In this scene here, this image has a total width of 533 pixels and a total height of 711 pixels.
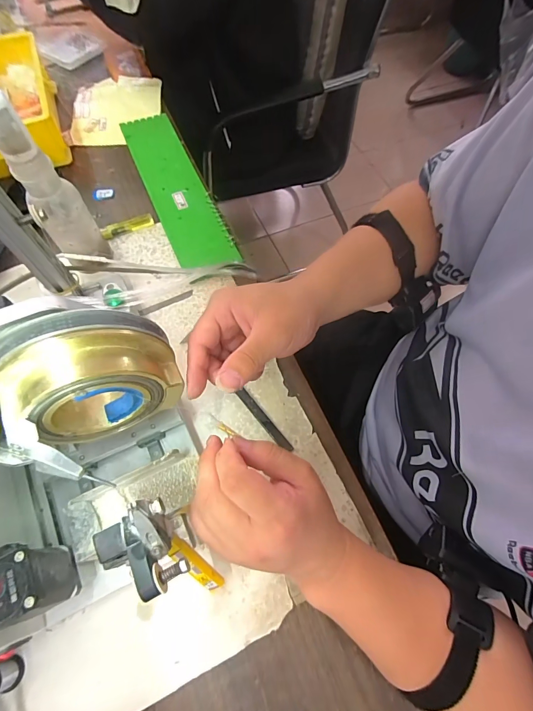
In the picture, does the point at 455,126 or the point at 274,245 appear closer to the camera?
the point at 274,245

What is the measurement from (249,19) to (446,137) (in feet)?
4.875

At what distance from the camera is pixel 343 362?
48.7 centimetres

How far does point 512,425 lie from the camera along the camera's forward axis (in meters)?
0.257

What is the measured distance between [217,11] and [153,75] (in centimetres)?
15.1

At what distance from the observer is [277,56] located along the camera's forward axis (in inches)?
31.03

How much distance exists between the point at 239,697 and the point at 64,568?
7.53 inches

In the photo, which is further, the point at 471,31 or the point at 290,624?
the point at 471,31

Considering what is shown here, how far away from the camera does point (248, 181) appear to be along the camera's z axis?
36.99 inches

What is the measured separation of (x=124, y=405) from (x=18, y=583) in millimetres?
136

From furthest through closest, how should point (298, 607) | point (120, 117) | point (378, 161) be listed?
point (378, 161) → point (120, 117) → point (298, 607)

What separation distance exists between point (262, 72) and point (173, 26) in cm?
21.6

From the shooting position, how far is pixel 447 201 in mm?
339

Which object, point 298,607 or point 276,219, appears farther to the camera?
point 276,219

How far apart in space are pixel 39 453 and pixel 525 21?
5.868 ft

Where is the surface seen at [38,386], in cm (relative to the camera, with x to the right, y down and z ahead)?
(-13.4, 2.0, 20.5)

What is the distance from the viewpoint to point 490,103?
146.6 centimetres

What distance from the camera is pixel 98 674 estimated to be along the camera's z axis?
0.915 feet

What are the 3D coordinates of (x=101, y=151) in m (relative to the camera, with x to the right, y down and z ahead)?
(-0.267, -0.328, 0.602)

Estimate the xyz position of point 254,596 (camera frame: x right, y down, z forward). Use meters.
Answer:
(-0.011, 0.230, 0.304)

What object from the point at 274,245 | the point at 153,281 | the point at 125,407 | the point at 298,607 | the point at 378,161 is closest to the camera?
the point at 125,407

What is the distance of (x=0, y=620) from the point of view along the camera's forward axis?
0.215 meters

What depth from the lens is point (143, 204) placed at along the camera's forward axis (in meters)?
0.537
